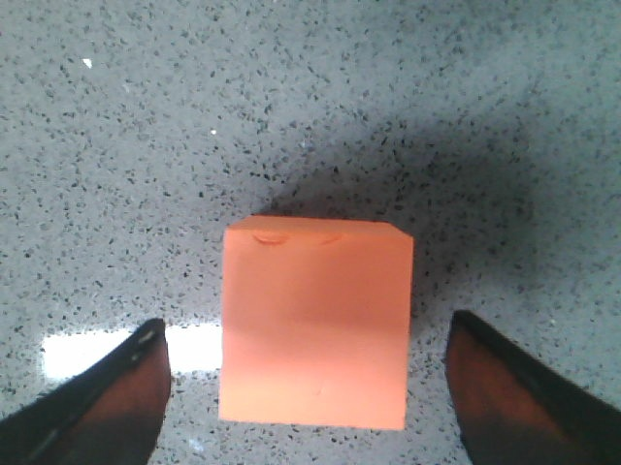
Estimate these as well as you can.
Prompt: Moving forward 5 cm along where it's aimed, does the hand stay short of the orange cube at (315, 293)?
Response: no

